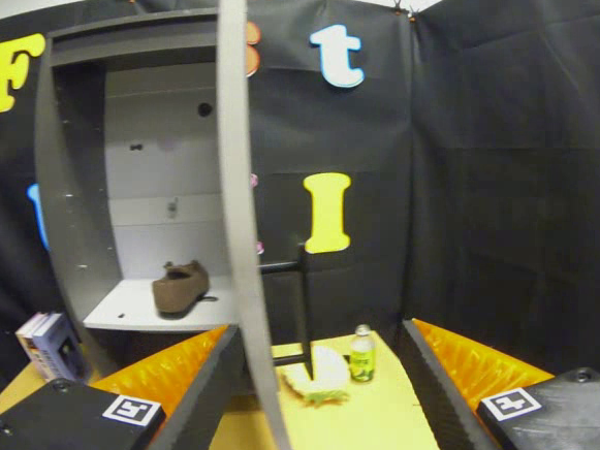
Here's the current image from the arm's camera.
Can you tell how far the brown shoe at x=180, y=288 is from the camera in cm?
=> around 61.7 cm
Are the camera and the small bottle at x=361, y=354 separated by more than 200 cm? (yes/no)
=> no
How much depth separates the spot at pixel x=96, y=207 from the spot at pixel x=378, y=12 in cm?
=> around 37.2 cm
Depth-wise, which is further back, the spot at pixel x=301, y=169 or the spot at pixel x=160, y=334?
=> the spot at pixel x=301, y=169
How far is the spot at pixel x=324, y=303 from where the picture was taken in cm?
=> around 124.8 cm
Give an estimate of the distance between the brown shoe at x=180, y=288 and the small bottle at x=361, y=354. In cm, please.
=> around 47.3 cm
